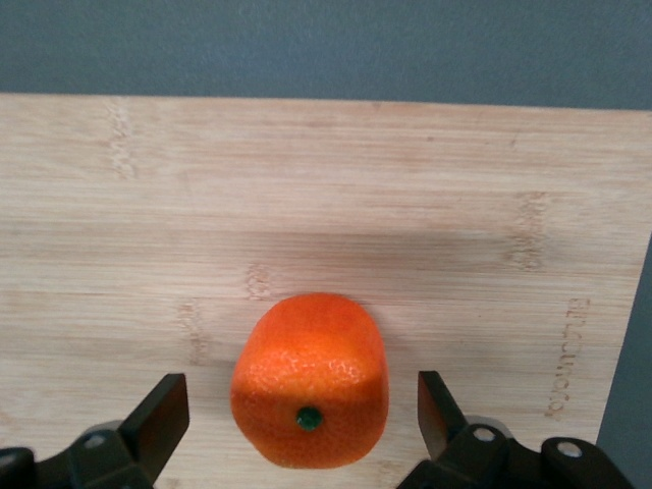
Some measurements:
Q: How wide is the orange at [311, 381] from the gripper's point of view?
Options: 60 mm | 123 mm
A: 60 mm
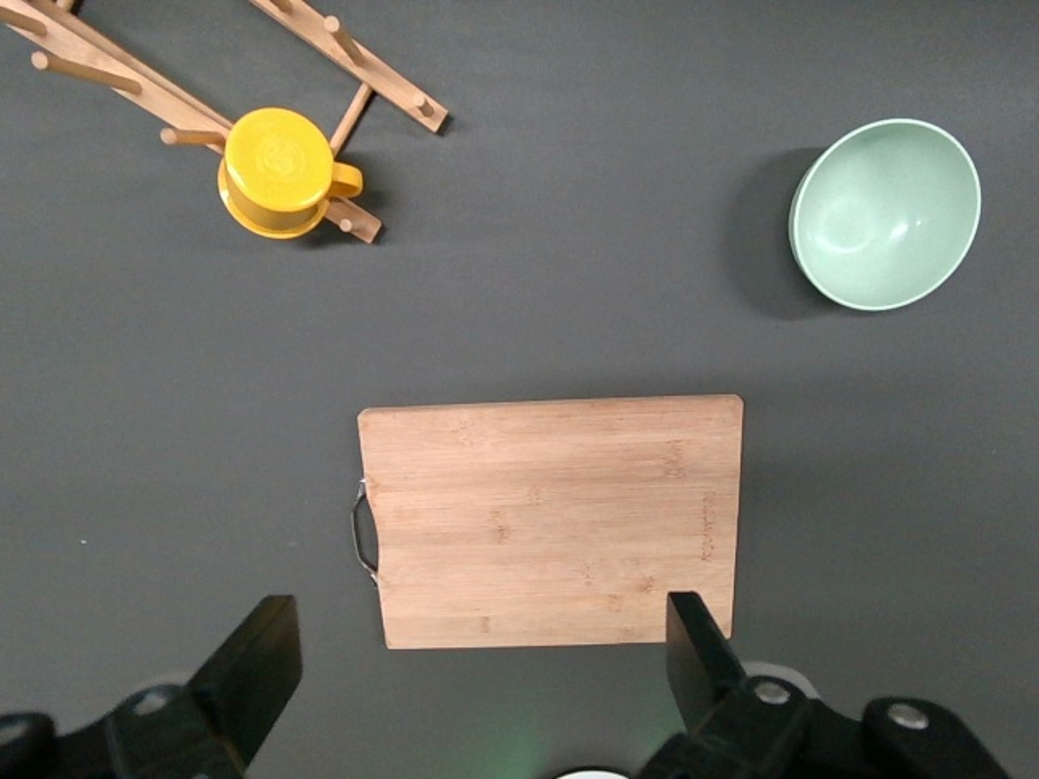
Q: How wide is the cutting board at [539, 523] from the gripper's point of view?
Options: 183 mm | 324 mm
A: 324 mm
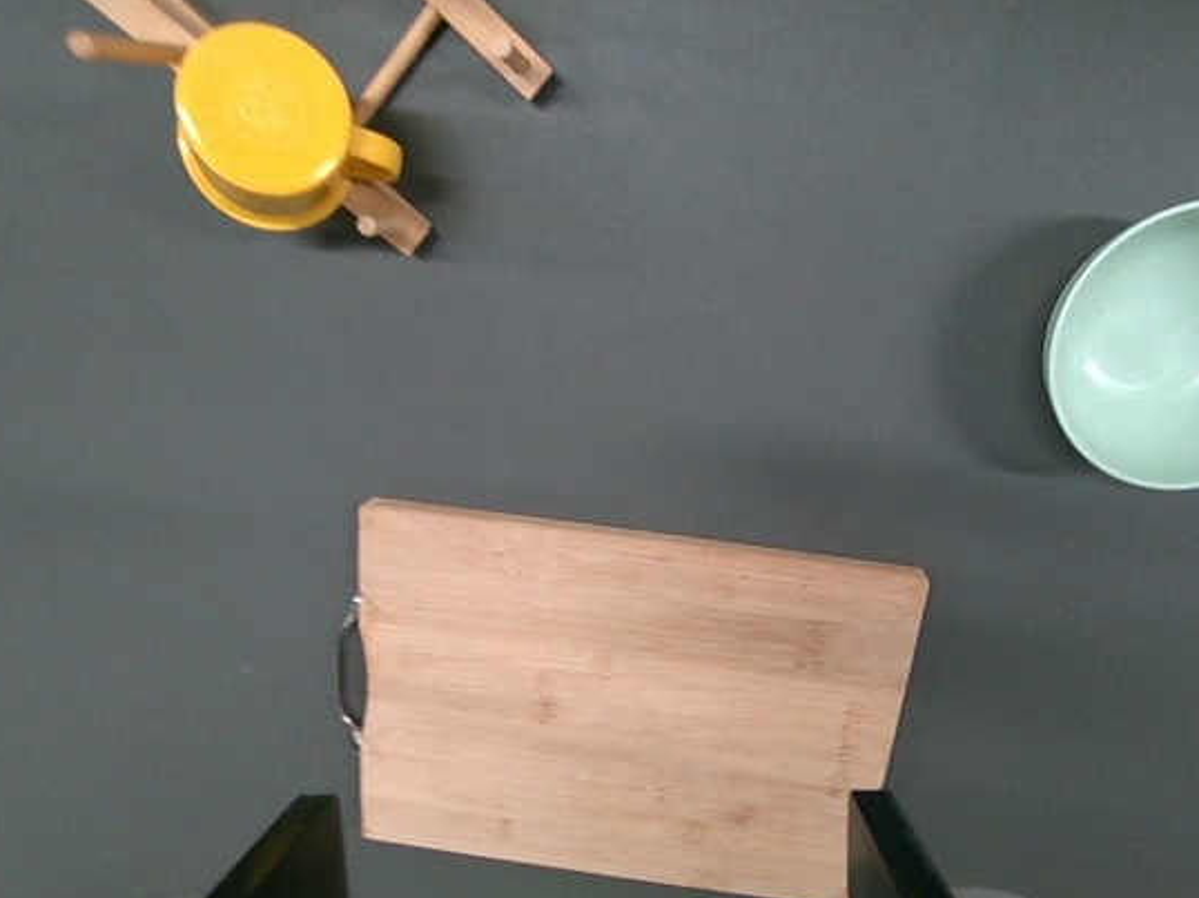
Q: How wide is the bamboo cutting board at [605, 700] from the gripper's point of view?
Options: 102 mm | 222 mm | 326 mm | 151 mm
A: 326 mm
